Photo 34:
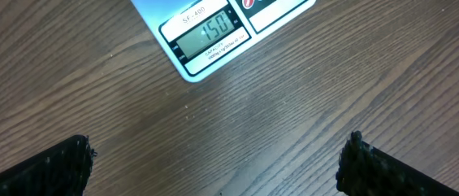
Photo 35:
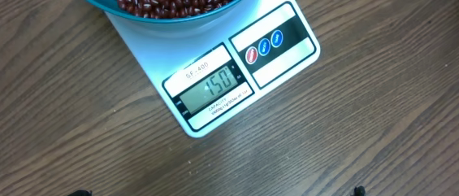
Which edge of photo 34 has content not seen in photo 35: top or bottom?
Bottom.
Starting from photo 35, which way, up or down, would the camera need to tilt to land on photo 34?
Down.
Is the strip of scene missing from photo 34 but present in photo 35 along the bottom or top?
Top.
